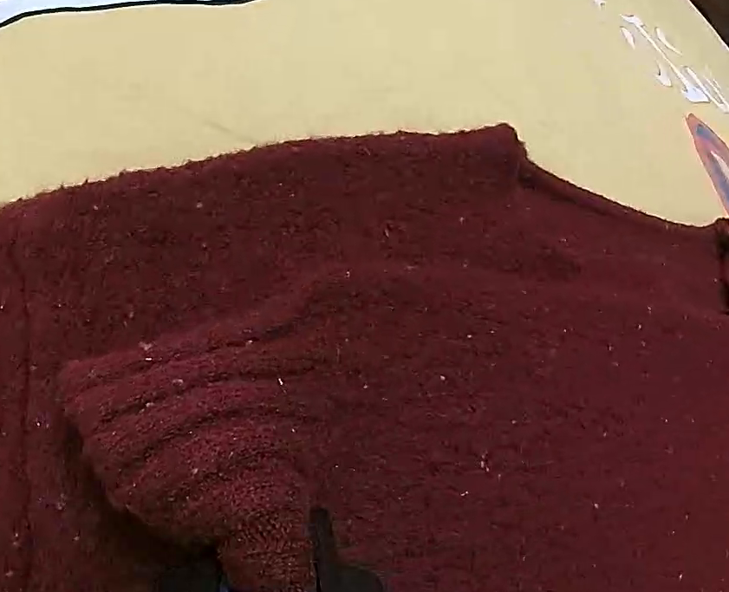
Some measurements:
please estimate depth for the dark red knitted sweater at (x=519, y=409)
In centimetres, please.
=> 14.8
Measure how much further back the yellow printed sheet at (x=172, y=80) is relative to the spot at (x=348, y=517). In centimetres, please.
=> 6.5
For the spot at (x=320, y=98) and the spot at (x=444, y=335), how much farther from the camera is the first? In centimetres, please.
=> 5.2
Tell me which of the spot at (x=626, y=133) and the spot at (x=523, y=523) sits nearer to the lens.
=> spot at (x=523, y=523)
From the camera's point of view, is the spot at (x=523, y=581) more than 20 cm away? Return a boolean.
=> False
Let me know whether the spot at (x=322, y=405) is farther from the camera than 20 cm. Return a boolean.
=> False
